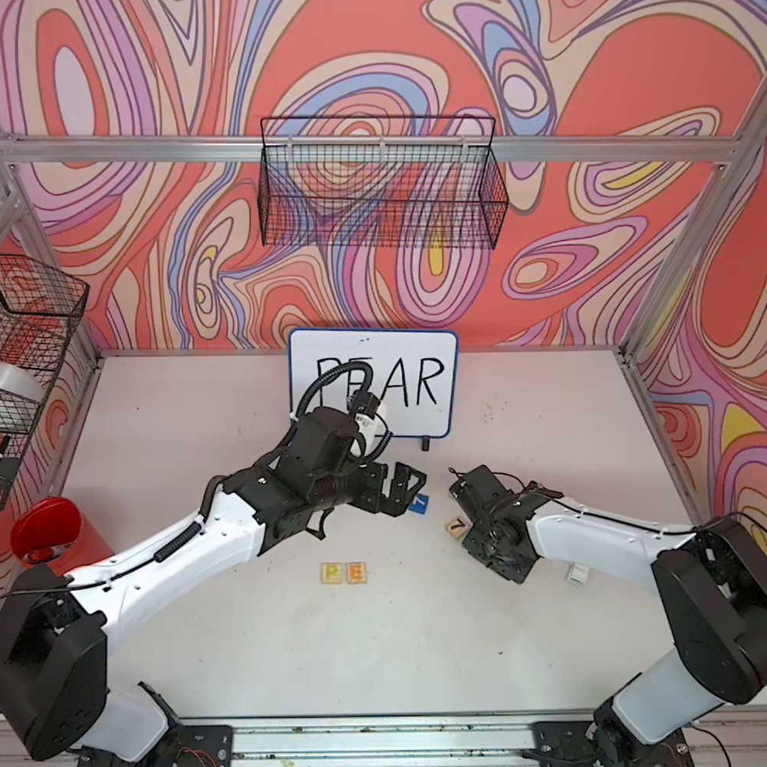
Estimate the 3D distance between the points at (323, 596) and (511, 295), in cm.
70.7
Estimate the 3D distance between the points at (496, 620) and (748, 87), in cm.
89.2
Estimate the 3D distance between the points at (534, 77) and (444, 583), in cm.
79.4
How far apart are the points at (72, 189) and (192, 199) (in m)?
0.201
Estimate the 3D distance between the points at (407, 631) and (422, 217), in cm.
71.0
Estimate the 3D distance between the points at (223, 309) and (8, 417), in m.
0.527
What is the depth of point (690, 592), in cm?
46.2
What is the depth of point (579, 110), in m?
0.893
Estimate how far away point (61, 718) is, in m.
0.419
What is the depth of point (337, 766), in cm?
74.3
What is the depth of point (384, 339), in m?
0.986
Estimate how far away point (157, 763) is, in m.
0.646
